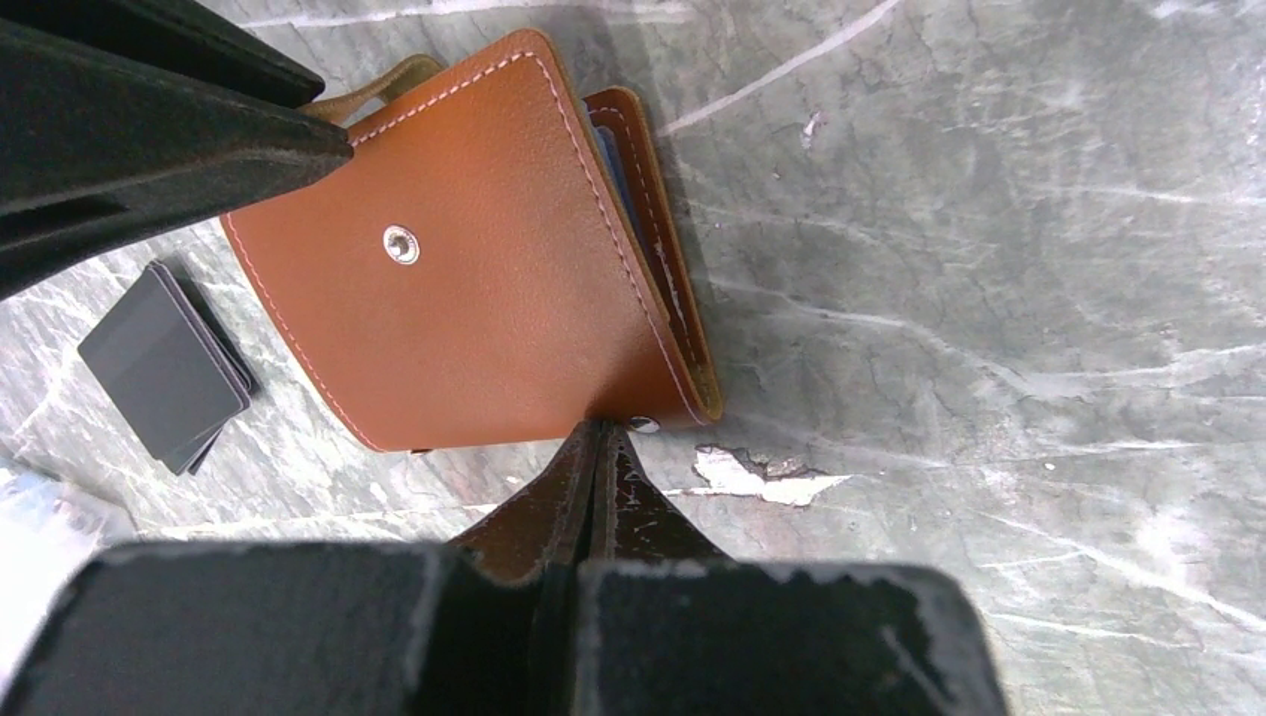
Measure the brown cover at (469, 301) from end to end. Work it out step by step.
Real size ~ 8.0 cm
Endpoints: (412, 91), (508, 441)
Apparent size = sqrt((508 - 412)**2 + (441 - 91)**2) = 363 px
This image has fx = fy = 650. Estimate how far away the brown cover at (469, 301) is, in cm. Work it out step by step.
Distance = focal length * real size / apparent size = 650 * 8.0 / 363 = 14.3 cm
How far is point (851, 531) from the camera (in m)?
0.142
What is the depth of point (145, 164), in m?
0.078
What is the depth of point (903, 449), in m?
0.129
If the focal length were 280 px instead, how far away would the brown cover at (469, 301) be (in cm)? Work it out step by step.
Distance = focal length * real size / apparent size = 280 * 8.0 / 363 = 6.2 cm
